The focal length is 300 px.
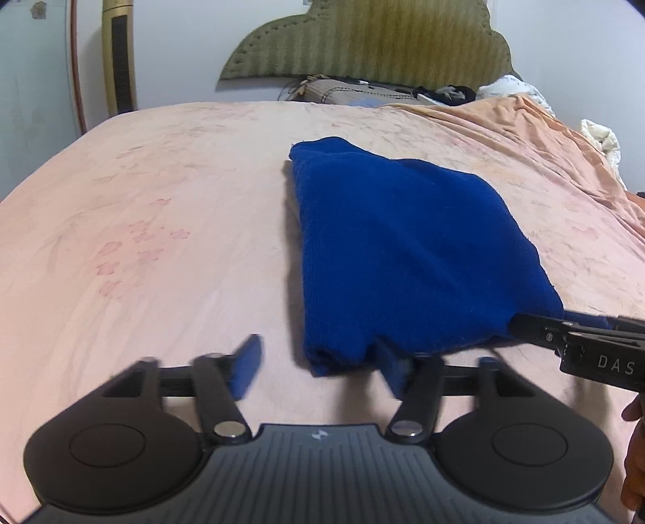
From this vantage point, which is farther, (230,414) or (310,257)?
(310,257)

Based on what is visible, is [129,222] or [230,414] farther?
[129,222]

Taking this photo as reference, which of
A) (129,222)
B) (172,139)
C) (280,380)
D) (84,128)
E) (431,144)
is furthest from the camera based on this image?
(84,128)

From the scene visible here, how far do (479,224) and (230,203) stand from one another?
0.768ft

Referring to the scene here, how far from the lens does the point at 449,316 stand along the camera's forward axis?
6.80 inches

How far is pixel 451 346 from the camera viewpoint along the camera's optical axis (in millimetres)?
171

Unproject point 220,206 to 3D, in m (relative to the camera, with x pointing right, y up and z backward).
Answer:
(-0.098, 0.061, -0.282)

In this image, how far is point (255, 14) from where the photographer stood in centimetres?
99.2

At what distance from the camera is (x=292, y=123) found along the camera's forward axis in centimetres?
51.1

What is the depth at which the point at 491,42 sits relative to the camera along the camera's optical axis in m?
1.285

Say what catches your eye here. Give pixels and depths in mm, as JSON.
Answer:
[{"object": "pink bedsheet", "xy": [161, 210], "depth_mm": 272}, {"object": "green headboard", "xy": [363, 40], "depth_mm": 1178}, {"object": "blue garment", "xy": [407, 250], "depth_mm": 201}]

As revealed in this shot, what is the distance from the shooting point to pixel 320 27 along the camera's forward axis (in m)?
1.086

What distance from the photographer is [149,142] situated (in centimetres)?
41.2

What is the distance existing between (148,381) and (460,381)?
9.7 cm

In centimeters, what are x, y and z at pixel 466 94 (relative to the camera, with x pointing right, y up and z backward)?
(61.6, 73.8, -101.3)

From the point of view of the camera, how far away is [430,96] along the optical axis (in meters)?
1.105

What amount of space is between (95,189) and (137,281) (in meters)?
0.204

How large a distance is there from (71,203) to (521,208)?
1.973 feet
